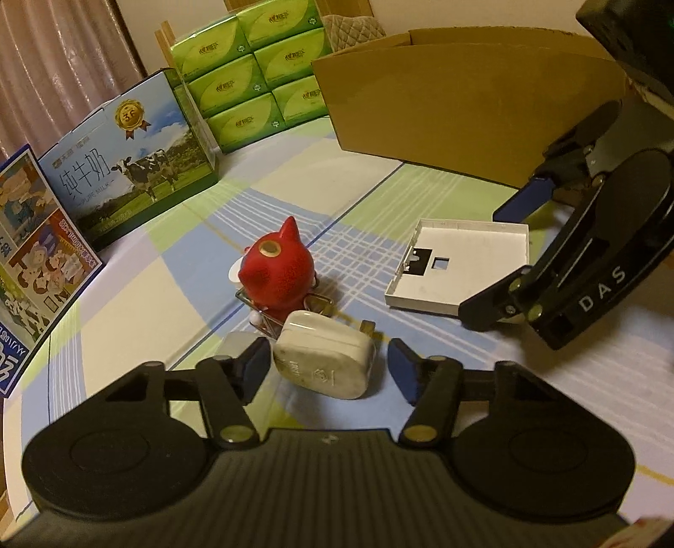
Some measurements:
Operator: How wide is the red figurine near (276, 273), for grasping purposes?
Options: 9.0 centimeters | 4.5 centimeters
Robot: 4.5 centimeters
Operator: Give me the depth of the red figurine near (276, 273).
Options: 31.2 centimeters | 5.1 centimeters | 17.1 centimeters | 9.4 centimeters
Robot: 17.1 centimeters
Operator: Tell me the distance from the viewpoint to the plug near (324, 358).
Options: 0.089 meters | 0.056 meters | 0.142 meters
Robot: 0.142 meters
